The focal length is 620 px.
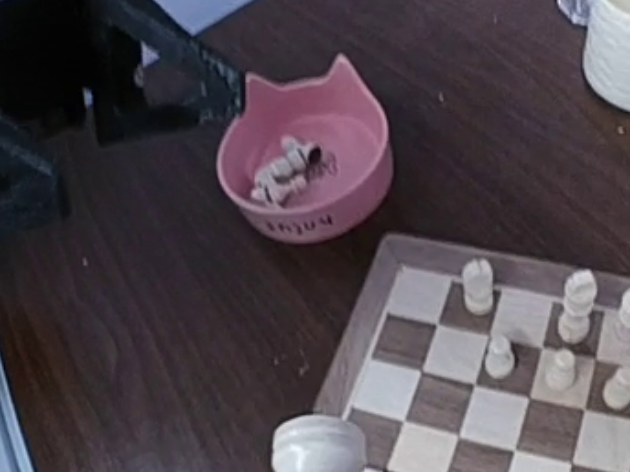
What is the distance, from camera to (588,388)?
0.299m

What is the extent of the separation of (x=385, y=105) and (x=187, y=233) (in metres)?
0.188

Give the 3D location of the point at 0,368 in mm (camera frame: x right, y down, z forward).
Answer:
(-251, 105, 447)

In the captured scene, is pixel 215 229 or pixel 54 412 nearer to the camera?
pixel 54 412

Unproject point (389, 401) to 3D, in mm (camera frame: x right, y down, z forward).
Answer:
(40, 89, 327)

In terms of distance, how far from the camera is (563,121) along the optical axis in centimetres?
43.6

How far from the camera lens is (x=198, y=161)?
0.515 meters

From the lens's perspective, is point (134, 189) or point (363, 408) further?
point (134, 189)

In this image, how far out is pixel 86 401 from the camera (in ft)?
1.344

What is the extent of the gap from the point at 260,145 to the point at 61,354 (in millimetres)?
225

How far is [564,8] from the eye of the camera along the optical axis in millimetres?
496

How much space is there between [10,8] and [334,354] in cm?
27.4

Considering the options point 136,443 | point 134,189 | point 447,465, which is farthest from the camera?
point 134,189

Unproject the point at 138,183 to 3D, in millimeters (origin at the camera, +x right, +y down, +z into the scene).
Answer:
(-152, -45, 522)

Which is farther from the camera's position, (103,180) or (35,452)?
(103,180)

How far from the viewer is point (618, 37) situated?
0.383 meters

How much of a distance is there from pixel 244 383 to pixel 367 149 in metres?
0.191

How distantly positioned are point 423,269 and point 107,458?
0.240m

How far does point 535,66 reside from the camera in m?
0.476

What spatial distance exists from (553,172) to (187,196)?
0.282 m

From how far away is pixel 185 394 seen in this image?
0.393 meters

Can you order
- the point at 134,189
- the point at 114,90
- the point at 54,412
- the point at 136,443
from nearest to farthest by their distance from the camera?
the point at 114,90 → the point at 136,443 → the point at 54,412 → the point at 134,189

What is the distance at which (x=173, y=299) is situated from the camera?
0.441 metres
